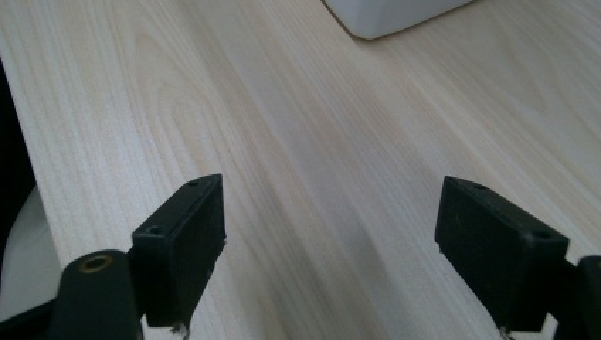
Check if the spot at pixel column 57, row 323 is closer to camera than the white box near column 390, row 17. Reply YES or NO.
YES
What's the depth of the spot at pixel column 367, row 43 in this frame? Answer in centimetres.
Depth: 17.2 centimetres.
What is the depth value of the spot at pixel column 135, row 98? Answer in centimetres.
The depth is 15.6 centimetres.
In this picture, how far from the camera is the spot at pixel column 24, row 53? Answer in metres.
Somewhere near 0.163 metres.
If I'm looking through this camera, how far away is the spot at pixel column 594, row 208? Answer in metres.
Approximately 0.143 metres.
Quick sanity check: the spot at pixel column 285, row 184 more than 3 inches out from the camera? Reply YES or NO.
YES
